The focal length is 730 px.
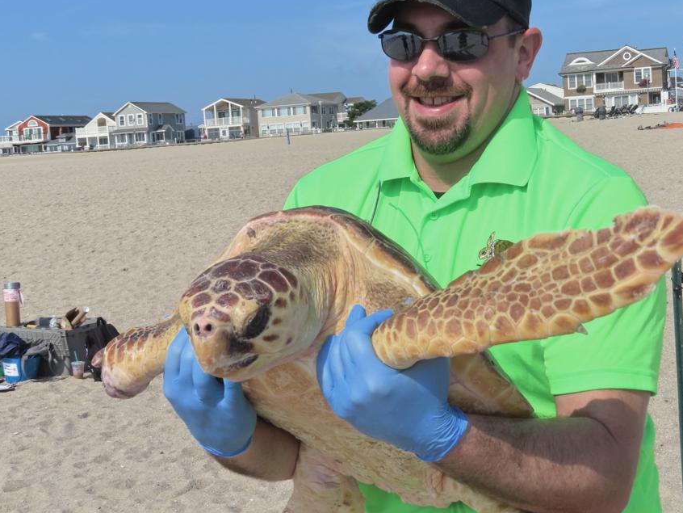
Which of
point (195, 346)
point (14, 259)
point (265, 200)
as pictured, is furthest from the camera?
point (265, 200)

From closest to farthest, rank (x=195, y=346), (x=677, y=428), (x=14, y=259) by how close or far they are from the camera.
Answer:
1. (x=195, y=346)
2. (x=677, y=428)
3. (x=14, y=259)

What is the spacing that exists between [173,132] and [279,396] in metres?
79.4

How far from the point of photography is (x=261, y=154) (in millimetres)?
27994

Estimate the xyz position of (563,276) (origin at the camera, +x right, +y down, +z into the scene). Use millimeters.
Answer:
(396, 36, 1284)

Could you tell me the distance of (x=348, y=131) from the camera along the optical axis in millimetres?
61452

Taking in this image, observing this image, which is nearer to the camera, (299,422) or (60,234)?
(299,422)

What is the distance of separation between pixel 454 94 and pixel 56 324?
5916 mm

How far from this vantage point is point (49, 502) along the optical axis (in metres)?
4.23

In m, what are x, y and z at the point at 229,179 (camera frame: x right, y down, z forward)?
(-2.71, -1.86, 17.71)

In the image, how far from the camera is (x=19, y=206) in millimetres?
15322

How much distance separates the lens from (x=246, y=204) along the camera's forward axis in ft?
43.9

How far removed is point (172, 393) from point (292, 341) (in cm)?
33

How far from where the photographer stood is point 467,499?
1658 mm

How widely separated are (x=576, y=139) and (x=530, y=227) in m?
24.5

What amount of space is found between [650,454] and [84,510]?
340 centimetres

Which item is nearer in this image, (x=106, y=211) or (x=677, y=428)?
(x=677, y=428)

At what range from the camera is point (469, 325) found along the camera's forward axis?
4.35ft

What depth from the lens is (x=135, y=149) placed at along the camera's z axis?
2071 inches

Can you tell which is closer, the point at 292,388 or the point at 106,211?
the point at 292,388

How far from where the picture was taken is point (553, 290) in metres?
1.28

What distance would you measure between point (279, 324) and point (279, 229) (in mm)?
442

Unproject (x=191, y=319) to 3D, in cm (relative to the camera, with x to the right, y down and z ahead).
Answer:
(-29, 12, 140)
